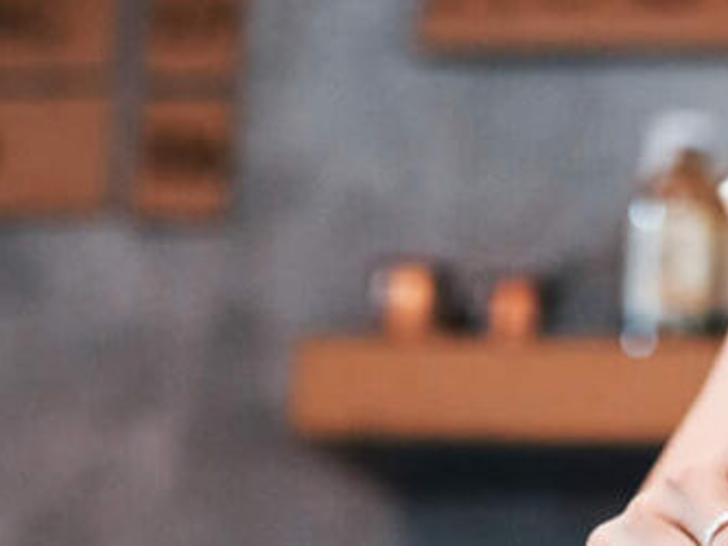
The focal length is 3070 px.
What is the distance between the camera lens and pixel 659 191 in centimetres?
240

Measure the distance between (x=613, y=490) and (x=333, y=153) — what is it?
0.37 m

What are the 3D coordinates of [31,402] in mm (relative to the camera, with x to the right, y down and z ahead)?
(-283, 113, 2766)

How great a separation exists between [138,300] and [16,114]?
21 cm

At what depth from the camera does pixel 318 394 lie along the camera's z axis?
7.61 ft

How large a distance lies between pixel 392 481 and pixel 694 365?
1.69ft

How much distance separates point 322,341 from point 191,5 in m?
0.57

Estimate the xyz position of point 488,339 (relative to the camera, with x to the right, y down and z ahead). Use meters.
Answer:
(0.09, 0.05, 2.36)

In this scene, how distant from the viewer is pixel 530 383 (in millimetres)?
2261

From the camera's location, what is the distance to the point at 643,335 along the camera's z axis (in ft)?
7.63

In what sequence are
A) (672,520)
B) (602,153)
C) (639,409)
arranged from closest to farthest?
(672,520) → (639,409) → (602,153)

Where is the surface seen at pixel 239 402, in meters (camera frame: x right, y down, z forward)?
(-0.10, 0.11, 2.71)

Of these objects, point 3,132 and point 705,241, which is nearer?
point 705,241

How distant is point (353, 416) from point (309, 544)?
420 mm

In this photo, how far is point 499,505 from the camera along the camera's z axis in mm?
2657

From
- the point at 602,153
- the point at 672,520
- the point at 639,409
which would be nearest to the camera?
the point at 672,520

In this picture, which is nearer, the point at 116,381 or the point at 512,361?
the point at 512,361

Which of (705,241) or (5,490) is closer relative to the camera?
(705,241)

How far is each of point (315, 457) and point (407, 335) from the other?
366 millimetres

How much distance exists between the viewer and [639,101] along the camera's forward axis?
2.64 meters

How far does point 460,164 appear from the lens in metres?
2.66

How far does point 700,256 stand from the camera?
2330mm

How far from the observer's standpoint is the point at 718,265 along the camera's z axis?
2342 mm
